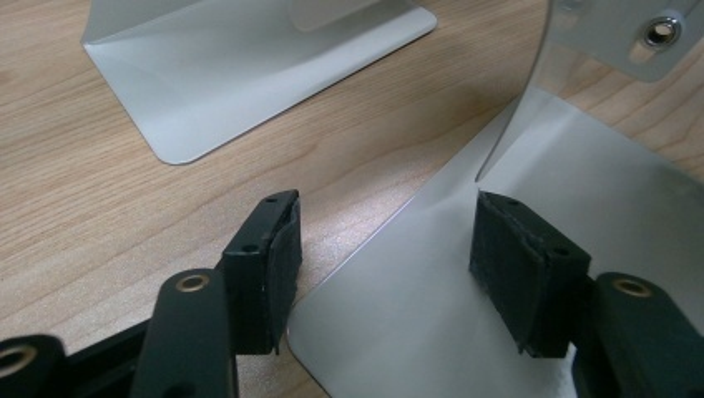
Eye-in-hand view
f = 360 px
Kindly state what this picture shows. The picture shows a black two-fingered gripper held open over a wood-grain surface on which smooth grey plates are resting.
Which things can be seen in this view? Black gripper fingers, silvery-grey plates, a metal fastener, a wood-grain surface
Taking point column 415, row 257 as the closer one, how much farther is point column 550, row 131 in cm? Tell me briefly. Roughly 2.8 centimetres.
Between point column 439, row 130 and the flat base plate seen at column 415, row 332, what's closest to the camera? Answer in a sentence. The flat base plate seen at column 415, row 332 sits closer.
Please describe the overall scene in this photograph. Two black gripper fingers extend into view from the bottom of the frame above a light wood-grain surface. Smooth silvery-grey sheets with rounded corners rest on the surface, one at the upper left and another at the right. At the upper right, an upright grey piece with a slot and a metal fastener is partly visible.
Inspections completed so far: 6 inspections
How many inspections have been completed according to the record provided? Six inspections have been completed.
Are the camera and point column 170, row 138 less than 20 centimetres apart? (Y/N) Y
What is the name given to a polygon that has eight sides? An octagon
Is point column 223, row 287 farther from the camera than point column 93, row 325, or is it the other way around? Answer in a sentence. It would be point column 93, row 325.
